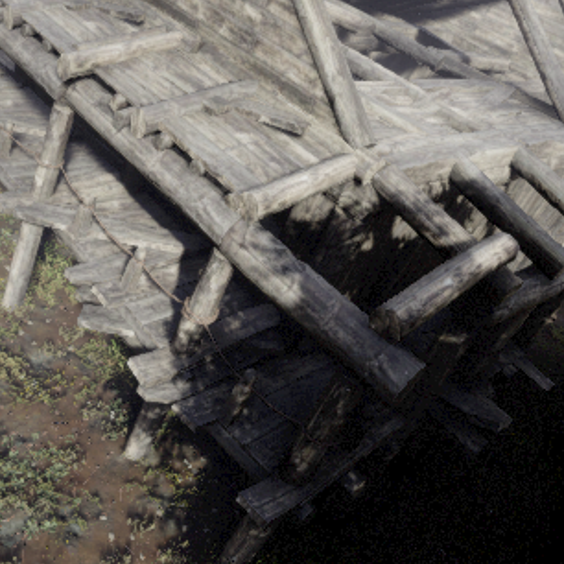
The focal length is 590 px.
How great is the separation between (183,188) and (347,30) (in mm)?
10487

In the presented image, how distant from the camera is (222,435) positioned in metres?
8.27

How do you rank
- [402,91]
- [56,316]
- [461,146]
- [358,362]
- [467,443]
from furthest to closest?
[402,91] > [56,316] > [461,146] > [467,443] > [358,362]

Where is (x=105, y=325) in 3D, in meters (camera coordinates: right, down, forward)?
(-2.81, 0.69, 9.00)

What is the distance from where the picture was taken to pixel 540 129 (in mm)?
14755

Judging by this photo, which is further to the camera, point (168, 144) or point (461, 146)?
point (461, 146)

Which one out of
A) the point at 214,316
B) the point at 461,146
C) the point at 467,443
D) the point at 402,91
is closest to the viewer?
the point at 214,316

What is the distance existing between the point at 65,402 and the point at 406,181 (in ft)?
22.7

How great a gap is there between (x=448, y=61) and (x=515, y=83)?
186 centimetres

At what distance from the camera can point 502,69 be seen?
68.2 feet

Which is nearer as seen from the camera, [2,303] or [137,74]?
[137,74]

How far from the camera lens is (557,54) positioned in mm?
20368

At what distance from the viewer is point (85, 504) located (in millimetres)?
9050

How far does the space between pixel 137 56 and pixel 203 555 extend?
8.22m

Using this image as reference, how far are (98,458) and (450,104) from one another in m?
10.4

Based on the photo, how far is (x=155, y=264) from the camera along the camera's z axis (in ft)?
33.2

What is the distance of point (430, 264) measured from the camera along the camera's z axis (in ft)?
43.1

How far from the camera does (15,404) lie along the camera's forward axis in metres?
9.87

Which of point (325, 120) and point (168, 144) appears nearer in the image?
point (168, 144)

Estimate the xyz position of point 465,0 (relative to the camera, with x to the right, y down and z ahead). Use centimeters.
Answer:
(585, -938, 2143)

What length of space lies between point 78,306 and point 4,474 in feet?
14.8

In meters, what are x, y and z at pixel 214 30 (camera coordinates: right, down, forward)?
(-1.24, -4.43, 10.38)

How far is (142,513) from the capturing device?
367 inches
